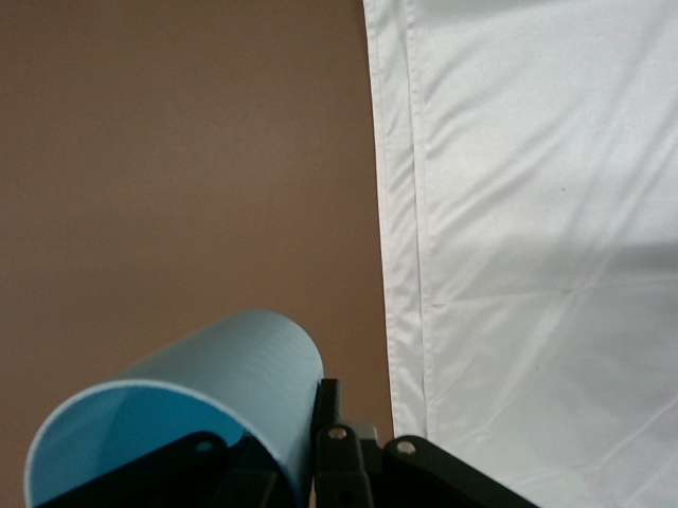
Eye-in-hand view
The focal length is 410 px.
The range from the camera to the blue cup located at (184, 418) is 0.180 m.
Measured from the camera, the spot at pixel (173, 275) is 0.525 m away.
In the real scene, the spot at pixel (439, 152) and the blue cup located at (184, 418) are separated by 0.375 m, point to point.
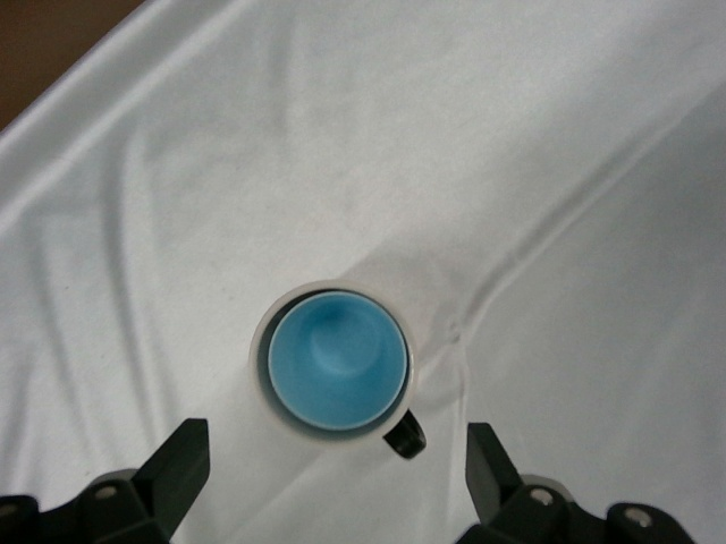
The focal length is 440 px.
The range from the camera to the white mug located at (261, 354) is 0.245 m.
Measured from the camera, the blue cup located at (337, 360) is 0.259 m away.
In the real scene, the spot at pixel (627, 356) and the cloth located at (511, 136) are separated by 0.184 m, point to point.
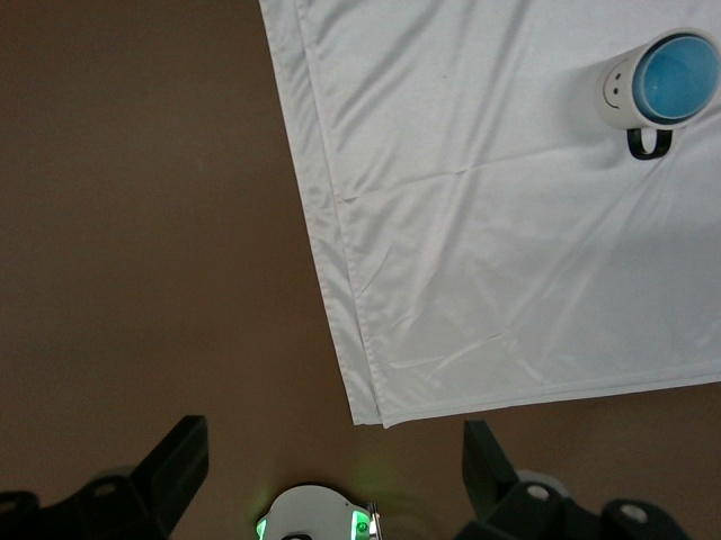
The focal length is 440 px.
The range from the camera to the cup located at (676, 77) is 0.439 m.
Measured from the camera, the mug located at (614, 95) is 0.474 m away.
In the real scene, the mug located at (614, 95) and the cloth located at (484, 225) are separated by 0.201 m, point to point.
